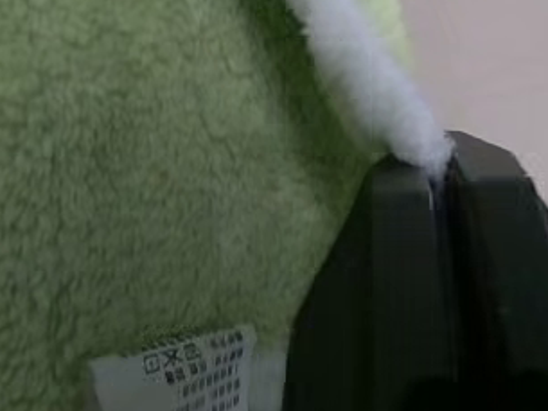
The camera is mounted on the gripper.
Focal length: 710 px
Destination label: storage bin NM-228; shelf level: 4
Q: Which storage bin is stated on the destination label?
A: Storage bin NM-228
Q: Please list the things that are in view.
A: A fuzzy green cloth with white edging, a printed white tag, dark gripper fingers and a pale surface are in view.
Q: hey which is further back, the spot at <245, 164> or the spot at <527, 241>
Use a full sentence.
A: Ranking the spot at <245, 164> and the spot at <527, 241> by depth, the farther comes out as the spot at <245, 164>.
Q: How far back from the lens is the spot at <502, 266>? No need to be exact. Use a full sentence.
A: The spot at <502, 266> is at a depth of 7 cm.
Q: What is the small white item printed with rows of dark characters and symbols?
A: A care label
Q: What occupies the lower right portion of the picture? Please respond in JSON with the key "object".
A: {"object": "black gripper"}
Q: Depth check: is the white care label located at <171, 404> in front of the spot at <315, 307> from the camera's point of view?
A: No.
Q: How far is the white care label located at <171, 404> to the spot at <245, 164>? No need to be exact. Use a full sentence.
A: The white care label located at <171, 404> and the spot at <245, 164> are 3 cm apart.
